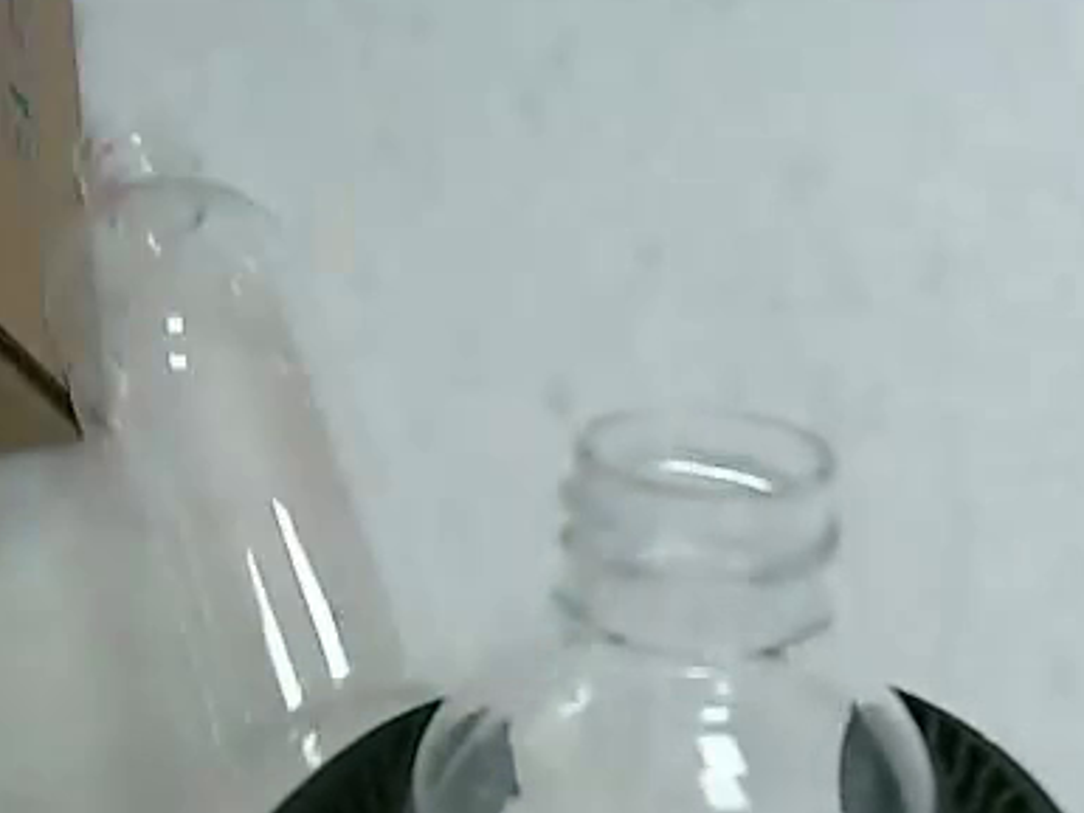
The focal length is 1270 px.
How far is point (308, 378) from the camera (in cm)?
23.6
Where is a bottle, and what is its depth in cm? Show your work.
Location: (167, 313)
Endpoints: (112, 489), (325, 425)
Span in the image = √((325 - 112)² + (489 - 425)²) = 222 px
True span ≈ 3.9 cm
Depth = focal length × true span / span in the image = 1270 × 3.9 / 222 = 22.3 cm
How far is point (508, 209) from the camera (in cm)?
24.9
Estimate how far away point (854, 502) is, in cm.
23.3
